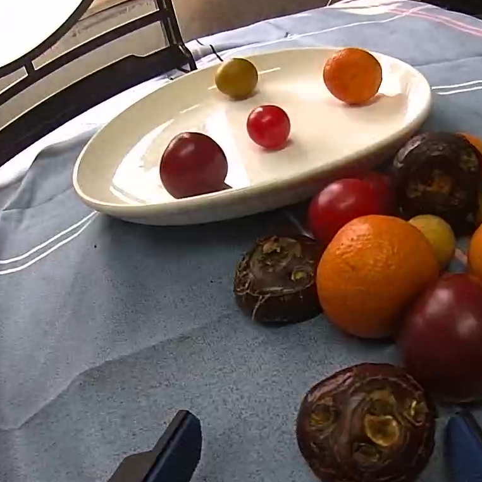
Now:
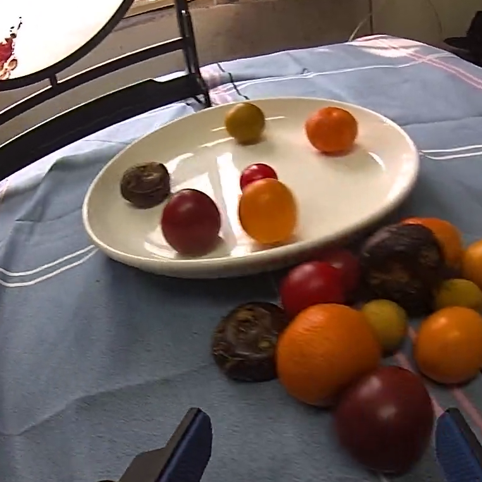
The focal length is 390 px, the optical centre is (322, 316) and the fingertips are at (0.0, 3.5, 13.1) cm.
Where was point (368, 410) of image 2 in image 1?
[442, 328]
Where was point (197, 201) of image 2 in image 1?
[199, 142]
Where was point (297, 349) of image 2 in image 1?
[346, 263]
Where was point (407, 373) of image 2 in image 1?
[477, 282]
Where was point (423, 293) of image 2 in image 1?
[467, 203]
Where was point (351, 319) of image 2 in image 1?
[401, 227]
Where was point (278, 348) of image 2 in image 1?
[317, 272]
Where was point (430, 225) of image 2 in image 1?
[461, 135]
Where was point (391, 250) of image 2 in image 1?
[429, 156]
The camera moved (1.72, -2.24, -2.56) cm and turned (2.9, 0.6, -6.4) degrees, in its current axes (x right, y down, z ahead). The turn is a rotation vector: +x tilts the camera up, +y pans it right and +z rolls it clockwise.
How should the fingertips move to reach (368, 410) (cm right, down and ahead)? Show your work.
Same point in image 1: (442, 328)
Lens distortion: small
Without the rotation = (442, 328) rotated by (-2.9, -0.6, 6.4) degrees = (435, 361)
Parallax in x = 435 - 368 = 67 px
Pixels from centre = 435 - 322 = 113 px
Depth = (focal length * move right - pixels from centre * move ahead) / parallax = (390 * 1.72 - 113 * (-2.56)) / 67 = (670.8 - (-289.28)) / 67 = 960.08 / 67 = 14.3 cm
Right of the camera = (x - centre x) * depth / focal length = (368 - 322) * 14.3 / 390 = 1.7 cm
Down from the camera = (y - centre y) * depth / focal length = (410 - 316) * 14.3 / 390 = 3.4 cm
Offset = (right, down, depth) - fingertips = (1.7, 3.4, 14.3) - (0.0, 3.5, 13.1) = (1.7, -0.1, 1.2) cm
Would closing now pinch that exact spot? maybe
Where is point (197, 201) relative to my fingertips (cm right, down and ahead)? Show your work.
Same point in image 1: (199, 142)
Lens distortion: too large to triangulate
Depth by eye: about 21.9 cm
Right of the camera: about -7.6 cm
Down from the camera: about -6.9 cm
Offset = (right, down, depth) - fingertips = (-7.6, -6.9, 21.9) - (0.0, 3.5, 13.1) = (-7.6, -10.4, 8.8) cm
Would closing now pinch that exact spot? no
